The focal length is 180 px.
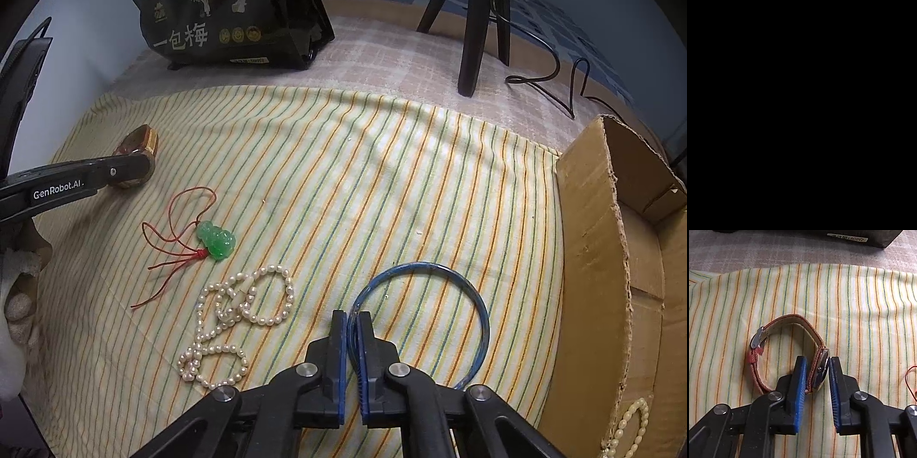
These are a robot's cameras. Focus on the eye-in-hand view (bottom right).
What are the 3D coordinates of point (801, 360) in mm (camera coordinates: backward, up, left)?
(-114, -11, 1)

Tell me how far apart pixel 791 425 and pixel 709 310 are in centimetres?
12.3

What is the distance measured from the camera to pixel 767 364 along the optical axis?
0.134m

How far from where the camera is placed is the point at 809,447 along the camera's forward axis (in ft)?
0.392

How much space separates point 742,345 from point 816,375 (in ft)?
0.204

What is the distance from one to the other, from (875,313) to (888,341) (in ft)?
0.091

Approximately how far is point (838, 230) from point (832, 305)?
0.280 feet

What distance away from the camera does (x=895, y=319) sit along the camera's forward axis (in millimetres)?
147

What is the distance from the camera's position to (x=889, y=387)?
133 mm

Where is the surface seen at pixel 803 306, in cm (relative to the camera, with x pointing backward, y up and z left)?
(-14.7, 3.1, -0.1)

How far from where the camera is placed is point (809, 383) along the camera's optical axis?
119mm

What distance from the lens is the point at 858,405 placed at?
0.236ft

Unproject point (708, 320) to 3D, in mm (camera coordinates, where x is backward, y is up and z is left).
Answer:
(-137, 17, 82)

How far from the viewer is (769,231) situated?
17.0 centimetres

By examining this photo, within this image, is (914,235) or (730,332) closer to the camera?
(730,332)

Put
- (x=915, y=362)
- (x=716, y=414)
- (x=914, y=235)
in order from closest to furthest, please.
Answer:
(x=716, y=414) < (x=915, y=362) < (x=914, y=235)

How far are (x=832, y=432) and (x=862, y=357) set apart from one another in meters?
0.065

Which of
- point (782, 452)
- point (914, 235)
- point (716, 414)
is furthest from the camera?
point (914, 235)

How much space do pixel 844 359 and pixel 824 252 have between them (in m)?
0.112

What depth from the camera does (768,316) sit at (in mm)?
143

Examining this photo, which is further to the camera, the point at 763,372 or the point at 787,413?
the point at 763,372

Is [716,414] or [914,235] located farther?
[914,235]

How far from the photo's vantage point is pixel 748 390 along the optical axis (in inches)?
5.02
